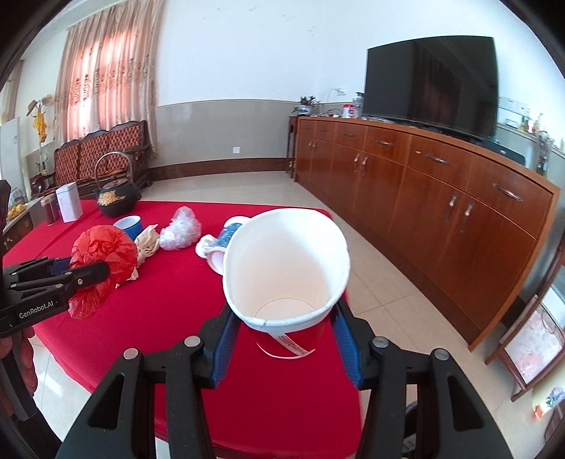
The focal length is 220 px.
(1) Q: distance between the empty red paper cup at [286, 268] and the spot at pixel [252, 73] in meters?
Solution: 2.855 meters
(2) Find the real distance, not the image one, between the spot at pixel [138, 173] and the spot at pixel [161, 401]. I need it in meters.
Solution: 2.426 meters
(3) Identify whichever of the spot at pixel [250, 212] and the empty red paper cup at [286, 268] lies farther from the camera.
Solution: The spot at pixel [250, 212]
